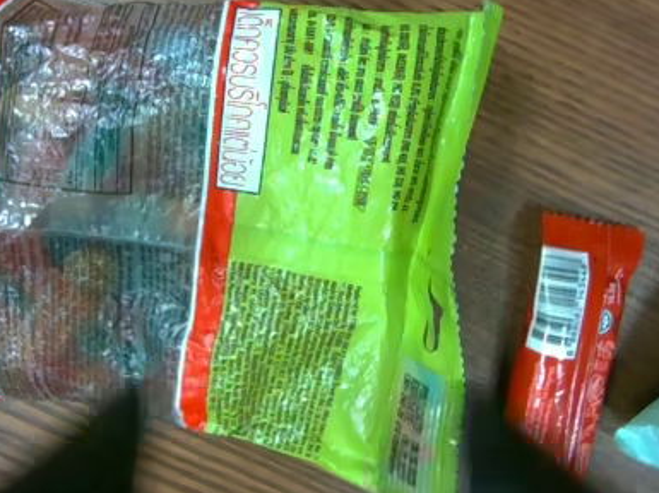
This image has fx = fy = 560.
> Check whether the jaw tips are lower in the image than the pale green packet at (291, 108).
Yes.
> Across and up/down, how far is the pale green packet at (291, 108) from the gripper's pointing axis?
The gripper should go 0.3 cm to the left and 3.3 cm up.
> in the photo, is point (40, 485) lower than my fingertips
Yes.
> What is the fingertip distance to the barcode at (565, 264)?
10.9 cm in a straight line.
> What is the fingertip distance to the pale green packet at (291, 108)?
7.8 cm in a straight line.
